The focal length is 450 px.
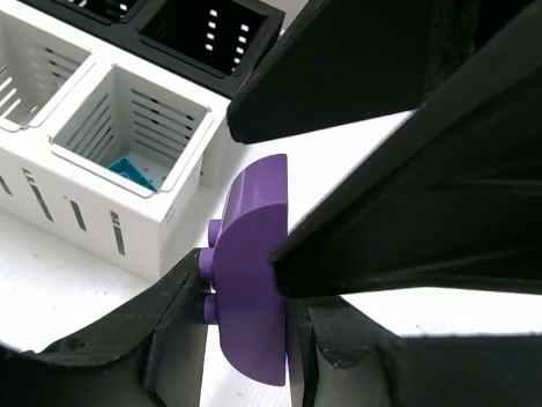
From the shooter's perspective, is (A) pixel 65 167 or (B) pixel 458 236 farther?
(A) pixel 65 167

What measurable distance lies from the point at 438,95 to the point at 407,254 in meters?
0.030

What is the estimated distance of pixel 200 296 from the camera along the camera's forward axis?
0.387 ft

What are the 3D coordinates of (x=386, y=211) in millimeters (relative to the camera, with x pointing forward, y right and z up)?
(77, 20, -1)

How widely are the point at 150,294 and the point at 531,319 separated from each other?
454 mm

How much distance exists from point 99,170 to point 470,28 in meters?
0.216

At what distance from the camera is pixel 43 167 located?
267 mm

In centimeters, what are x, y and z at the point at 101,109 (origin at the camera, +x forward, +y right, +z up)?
(32.0, -12.1, 6.7)

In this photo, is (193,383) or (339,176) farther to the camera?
(339,176)

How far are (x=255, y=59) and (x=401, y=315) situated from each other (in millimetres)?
259

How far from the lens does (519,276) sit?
0.085 meters

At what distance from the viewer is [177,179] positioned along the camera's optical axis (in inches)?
11.10

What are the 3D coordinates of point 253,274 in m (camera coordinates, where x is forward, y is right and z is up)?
(0.116, -0.004, -0.018)

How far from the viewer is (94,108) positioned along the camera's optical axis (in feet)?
1.015

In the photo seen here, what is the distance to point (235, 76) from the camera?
12.95 inches

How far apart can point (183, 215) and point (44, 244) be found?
118 mm

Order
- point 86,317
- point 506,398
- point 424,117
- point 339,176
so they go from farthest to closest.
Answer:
point 339,176, point 86,317, point 424,117, point 506,398

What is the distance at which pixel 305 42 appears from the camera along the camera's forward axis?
12.4cm

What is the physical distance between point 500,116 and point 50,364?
67 mm

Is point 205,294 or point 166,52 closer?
point 205,294

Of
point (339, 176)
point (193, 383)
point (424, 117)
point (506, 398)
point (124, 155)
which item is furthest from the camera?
point (339, 176)

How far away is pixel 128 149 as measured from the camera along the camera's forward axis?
398 mm

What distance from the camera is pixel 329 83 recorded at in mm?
133
